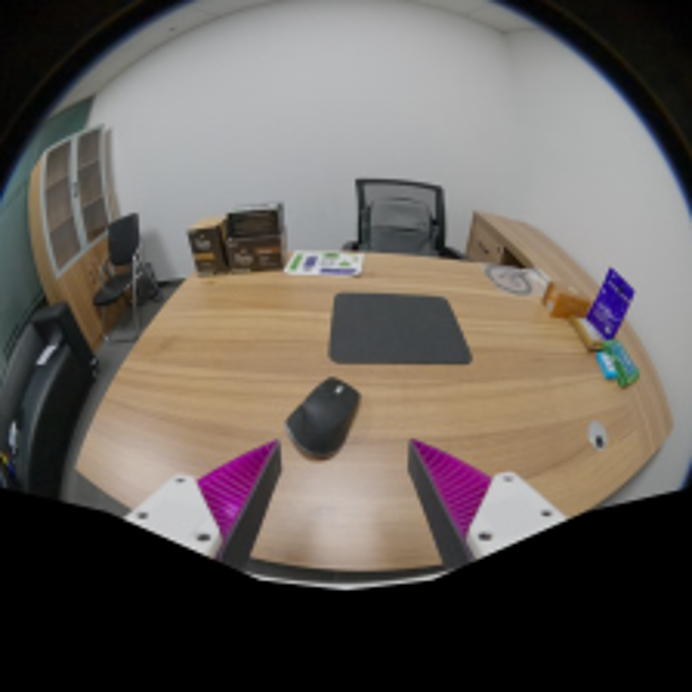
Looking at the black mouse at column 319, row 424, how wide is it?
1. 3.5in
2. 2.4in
2.
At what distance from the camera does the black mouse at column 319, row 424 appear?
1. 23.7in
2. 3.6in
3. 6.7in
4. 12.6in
4.
